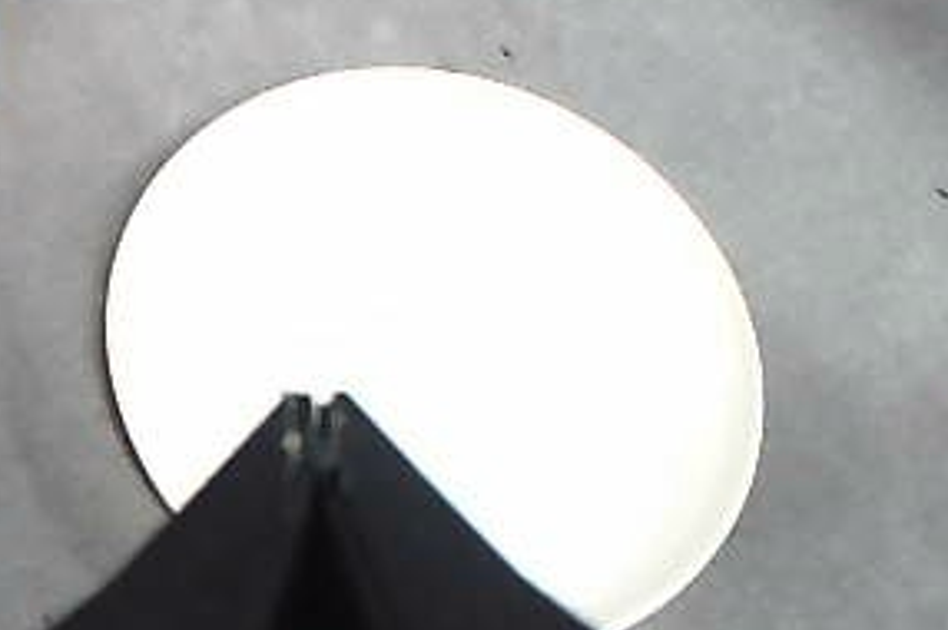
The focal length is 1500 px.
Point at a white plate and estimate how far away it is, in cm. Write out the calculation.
Location: (419, 243)
Opposite edges: (123, 232), (759, 419)
Span in pixels = √((759 - 123)² + (419 - 232)²) = 663 px
True span ≈ 20.9 cm
Depth = focal length × true span / span in pixels = 1500 × 20.9 / 663 = 47.3 cm
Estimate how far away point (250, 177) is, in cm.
50.3
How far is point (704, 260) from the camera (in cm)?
50.5
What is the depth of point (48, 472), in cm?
44.1
